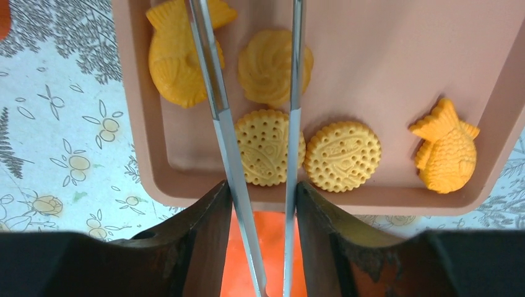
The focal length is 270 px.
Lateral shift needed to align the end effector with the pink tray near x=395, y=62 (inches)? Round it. right by 3in
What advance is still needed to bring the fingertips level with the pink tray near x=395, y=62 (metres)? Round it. 0.06m
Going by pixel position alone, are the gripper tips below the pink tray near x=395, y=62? yes
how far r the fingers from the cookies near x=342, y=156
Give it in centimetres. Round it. 5cm
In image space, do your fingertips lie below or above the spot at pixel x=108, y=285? above
